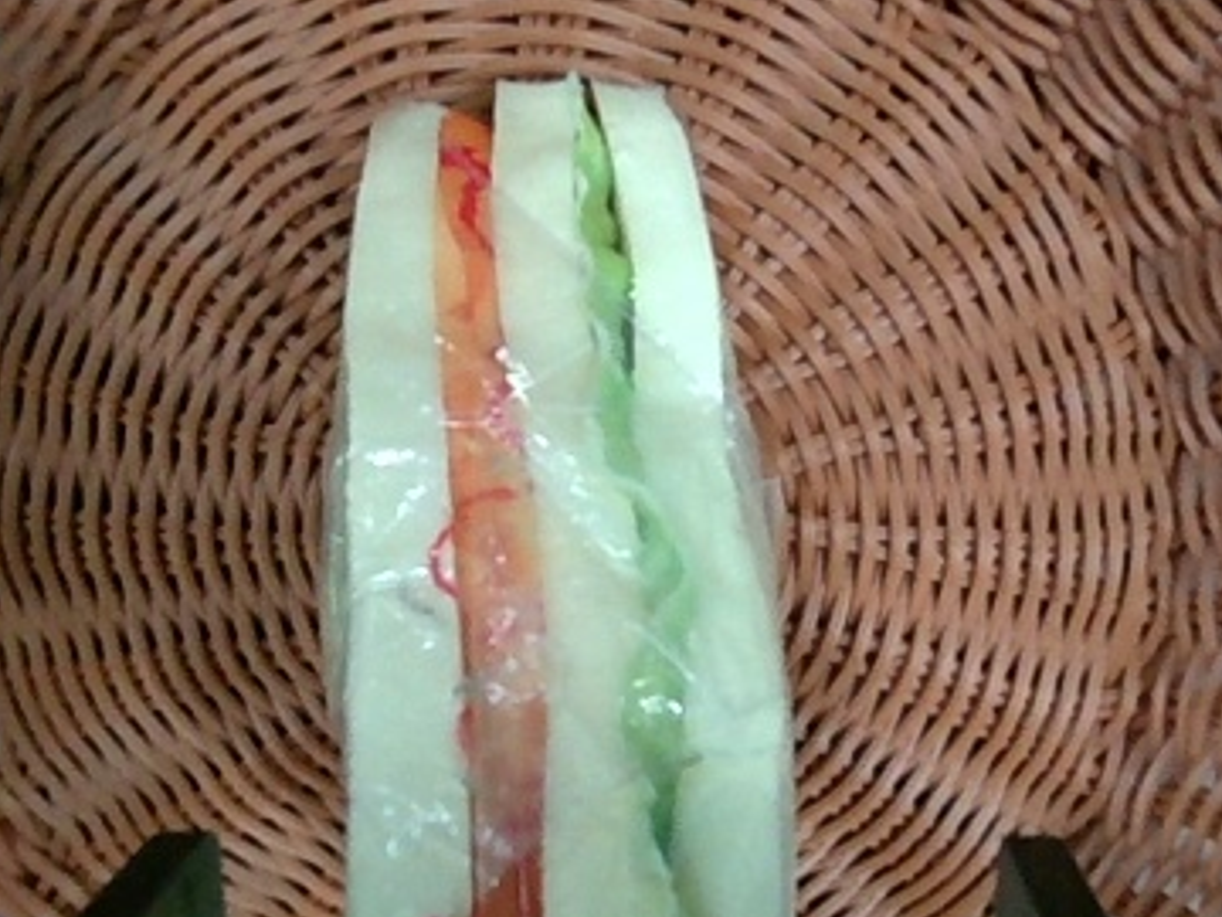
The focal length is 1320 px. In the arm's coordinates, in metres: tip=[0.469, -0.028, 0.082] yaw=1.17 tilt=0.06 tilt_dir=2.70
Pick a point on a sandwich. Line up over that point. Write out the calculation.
Sandwich: at (558, 735)
Spot straight below the gripper: (620, 864)
Gap right in the picture ≈ -0.005 m
Gap up in the picture ≈ 0.024 m
Picture right, in the arm's axes = (cos(yaw), sin(yaw)) = (cos(1.17), sin(1.17)) = (0.390, 0.921)
Picture up, in the arm's axes = (-sin(yaw), cos(yaw)) = (-0.921, 0.390)
Move = gap right × picture right + gap up × picture up = -0.005 × (0.390, 0.921) + 0.024 × (-0.921, 0.390) = (-0.024, 0.005) m
Goal = tip + move = (0.469, -0.028) + (-0.024, 0.005) = (0.445, -0.023) m
Distance to move = √((-0.024)² + 0.005²) = 0.025 m
Lined up before the move (within 0.02 m)? 0.025 ≥ 0.02, so no
